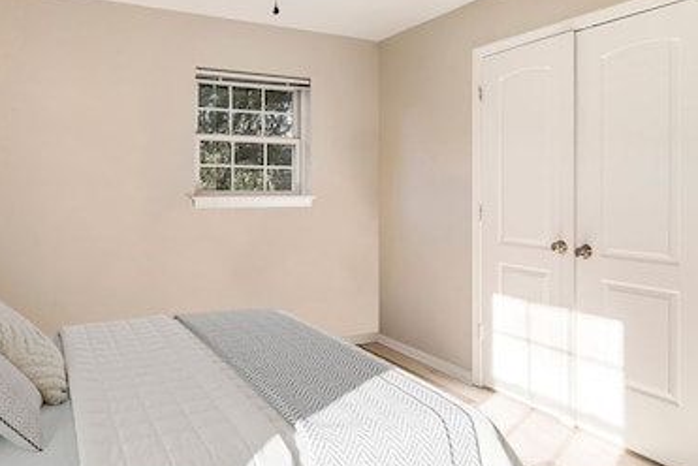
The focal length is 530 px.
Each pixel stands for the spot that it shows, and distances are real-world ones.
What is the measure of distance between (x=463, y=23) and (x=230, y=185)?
2014 mm

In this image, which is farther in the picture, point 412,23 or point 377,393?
point 412,23

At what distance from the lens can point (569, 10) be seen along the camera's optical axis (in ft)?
9.99

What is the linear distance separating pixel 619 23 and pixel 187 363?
266 centimetres

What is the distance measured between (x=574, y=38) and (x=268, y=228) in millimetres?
2351

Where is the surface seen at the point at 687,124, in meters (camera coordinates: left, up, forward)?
(-1.52, 0.50, 2.60)

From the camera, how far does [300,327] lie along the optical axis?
259 cm

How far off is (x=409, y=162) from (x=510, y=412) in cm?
189

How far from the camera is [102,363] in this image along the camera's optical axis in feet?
6.46

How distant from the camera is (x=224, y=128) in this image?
3909 mm

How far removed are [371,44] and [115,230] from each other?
2.58 m

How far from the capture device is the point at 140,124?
3.44 meters

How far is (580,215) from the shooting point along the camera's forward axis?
307 cm

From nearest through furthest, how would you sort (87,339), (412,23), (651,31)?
(87,339), (651,31), (412,23)

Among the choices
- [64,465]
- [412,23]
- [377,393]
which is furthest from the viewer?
[412,23]

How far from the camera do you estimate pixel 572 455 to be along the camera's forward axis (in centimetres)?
289

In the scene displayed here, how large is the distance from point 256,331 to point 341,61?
2.64 metres

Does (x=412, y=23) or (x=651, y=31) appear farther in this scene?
(x=412, y=23)

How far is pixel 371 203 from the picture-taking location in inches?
179

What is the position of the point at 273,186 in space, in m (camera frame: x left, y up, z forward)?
(0.62, 0.38, 4.19)

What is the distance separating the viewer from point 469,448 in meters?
1.74

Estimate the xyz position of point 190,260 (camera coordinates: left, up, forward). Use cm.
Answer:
(114, -19, 371)
